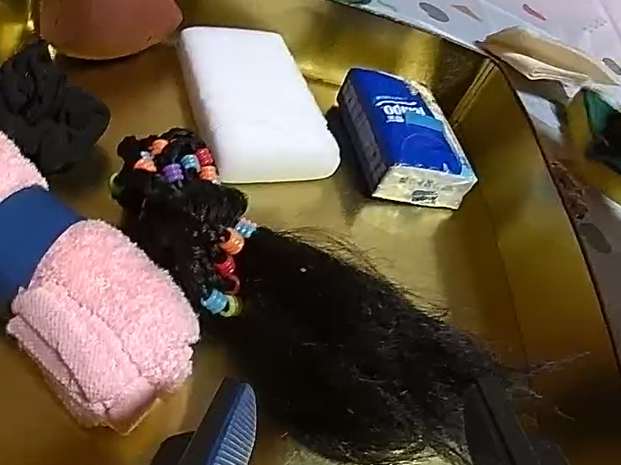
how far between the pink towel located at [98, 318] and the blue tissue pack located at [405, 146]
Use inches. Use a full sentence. Taking depth into account, the pink towel located at [98, 318] and the blue tissue pack located at [405, 146] are 6.1 inches apart.
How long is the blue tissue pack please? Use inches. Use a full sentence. Lengthwise, the blue tissue pack comes in at around 3.2 inches.
